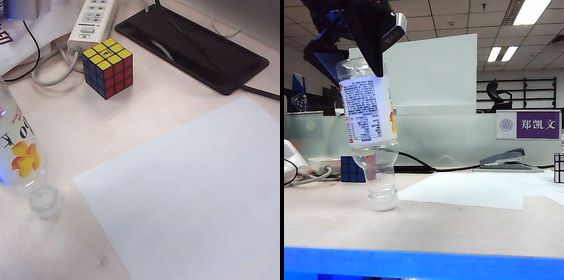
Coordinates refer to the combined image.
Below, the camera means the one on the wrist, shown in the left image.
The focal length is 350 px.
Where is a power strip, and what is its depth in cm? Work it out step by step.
Pixel: (92, 18)
Endpoints: (78, 17), (110, 31)
Size in pixels = √((110 - 78)² + (31 - 17)²) = 35 px
Actual size ≈ 6.2 cm
Distance from the camera = focal length × actual size / size in pixels = 350 × 6.2 / 35 = 62.0 cm
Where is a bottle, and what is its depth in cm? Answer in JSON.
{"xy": [4, 142], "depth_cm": 33.7}
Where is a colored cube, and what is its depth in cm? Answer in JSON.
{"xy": [109, 68], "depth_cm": 52.4}
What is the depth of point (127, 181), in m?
0.475
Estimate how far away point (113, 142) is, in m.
0.516
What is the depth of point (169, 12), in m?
0.680
